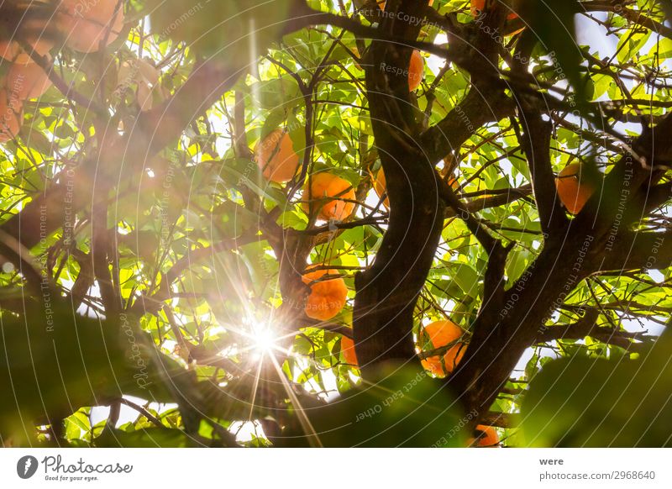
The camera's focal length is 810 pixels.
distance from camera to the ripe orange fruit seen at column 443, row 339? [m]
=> Close to 1.103 m.
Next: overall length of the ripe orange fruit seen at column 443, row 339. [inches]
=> I'd put the ripe orange fruit seen at column 443, row 339 at 3.0 in.
